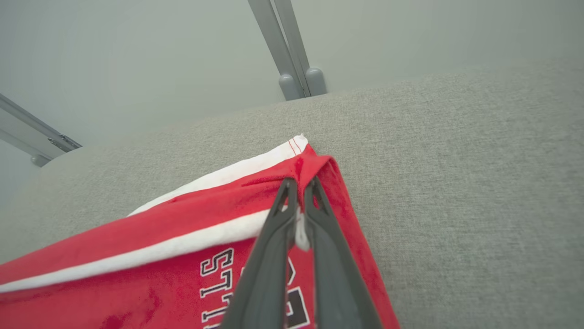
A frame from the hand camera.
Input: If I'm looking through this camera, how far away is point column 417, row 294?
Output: approx. 11.9 cm
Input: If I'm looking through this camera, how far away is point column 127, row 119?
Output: approx. 76.8 cm
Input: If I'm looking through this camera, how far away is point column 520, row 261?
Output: approx. 11.2 cm
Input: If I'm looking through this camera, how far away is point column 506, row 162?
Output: approx. 14.3 cm
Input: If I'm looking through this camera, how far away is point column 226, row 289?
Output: approx. 12.7 cm
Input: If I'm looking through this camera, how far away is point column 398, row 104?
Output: approx. 21.3 cm
